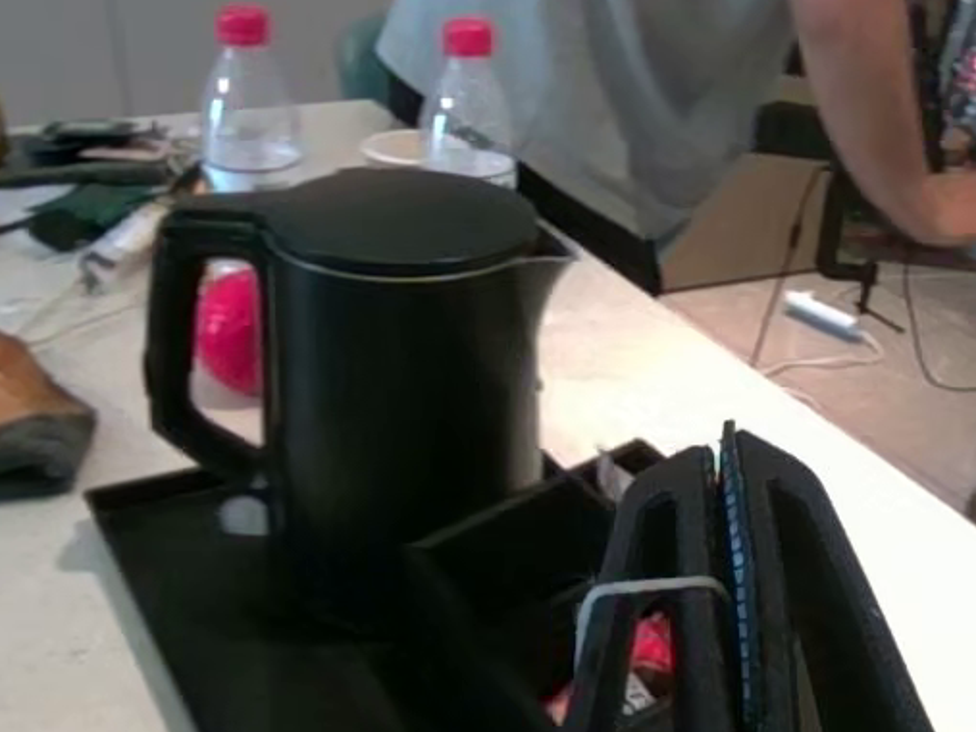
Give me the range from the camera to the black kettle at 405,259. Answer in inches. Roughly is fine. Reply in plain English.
The black kettle at 405,259 is at a depth of 20 in.
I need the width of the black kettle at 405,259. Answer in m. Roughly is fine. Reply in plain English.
The physical width of the black kettle at 405,259 comes out to 0.19 m.
